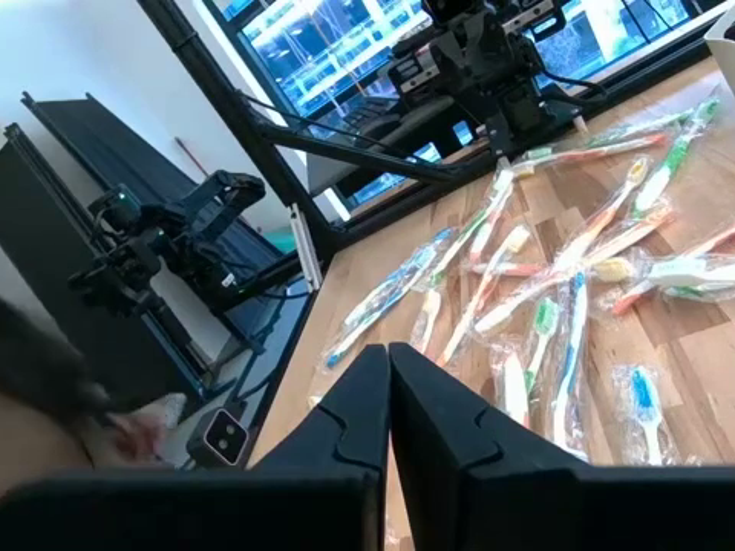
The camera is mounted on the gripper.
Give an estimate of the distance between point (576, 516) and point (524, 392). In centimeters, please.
32.4 centimeters
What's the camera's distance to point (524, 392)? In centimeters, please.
34.1 centimeters
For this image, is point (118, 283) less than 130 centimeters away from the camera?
yep
